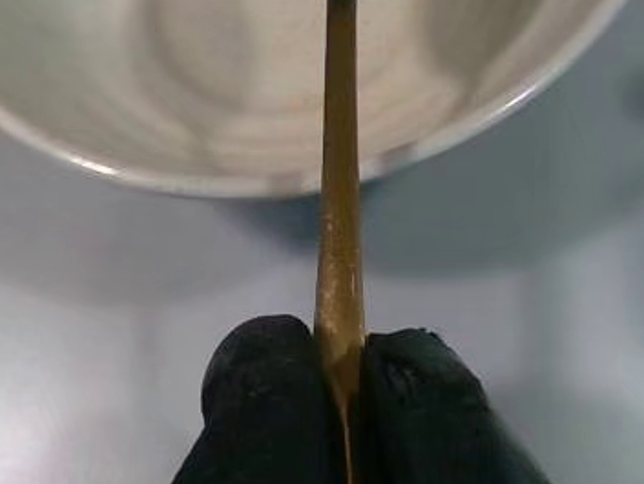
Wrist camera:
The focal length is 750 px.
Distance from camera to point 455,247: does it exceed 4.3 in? yes
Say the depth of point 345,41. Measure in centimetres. ~11.2 cm
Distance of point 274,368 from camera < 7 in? yes
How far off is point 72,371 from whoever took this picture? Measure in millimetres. ~191 mm
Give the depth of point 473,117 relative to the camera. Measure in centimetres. ~12.2 cm
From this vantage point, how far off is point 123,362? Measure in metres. ~0.191 m
